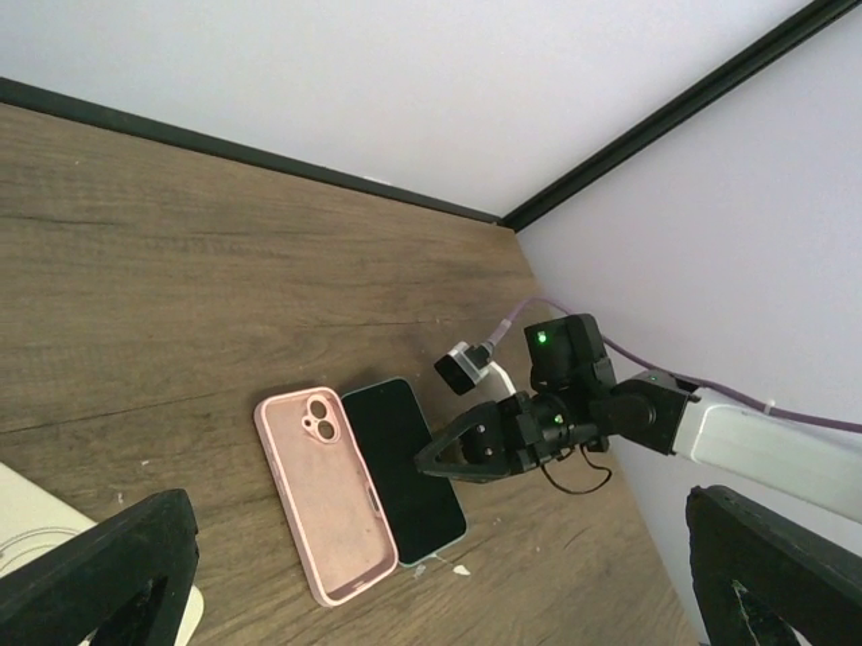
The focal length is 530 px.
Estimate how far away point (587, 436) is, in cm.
49.7
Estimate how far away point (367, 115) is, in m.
0.561
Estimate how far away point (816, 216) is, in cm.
68.9
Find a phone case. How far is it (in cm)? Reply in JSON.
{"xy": [342, 537], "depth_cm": 38.7}
